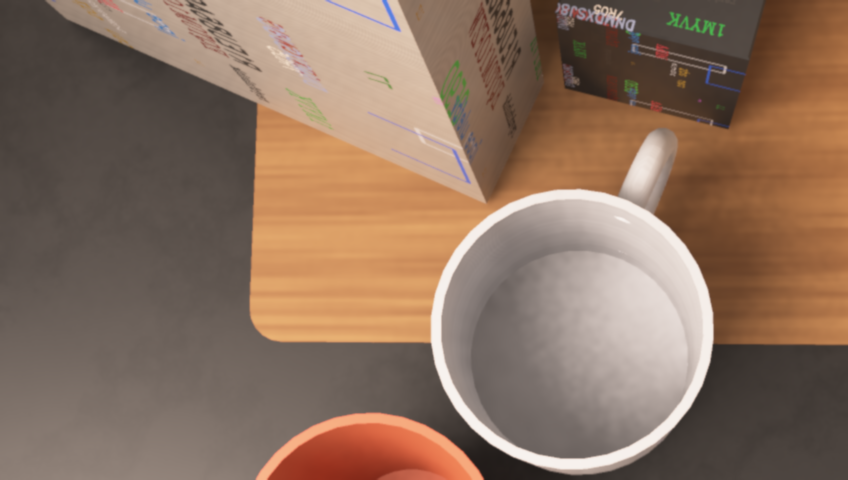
- How big is the depth gap between the spot at (207, 74) and the spot at (310, 470) in inches?
- 3.5 inches
- distance camera the mug seen at (576, 323)
Use inches.
- 22.0 inches
- Depth of the spot at (823, 450) from the viewer in inches?
- 21.4 inches
- Camera-wise, the spot at (380, 367) or the spot at (321, 456), which is closer?
- the spot at (321, 456)
- Checking: how far is the spot at (823, 450) from the mug seen at (576, 323) in inches?
- 4.0 inches
- Give me the range from the camera to the spot at (547, 143). Use inches.
- 22.7 inches
- How far does the spot at (207, 74) sit from the spot at (310, 470) in inches?
- 6.9 inches
- please estimate depth for the spot at (172, 45)
Use inches.
- 21.7 inches
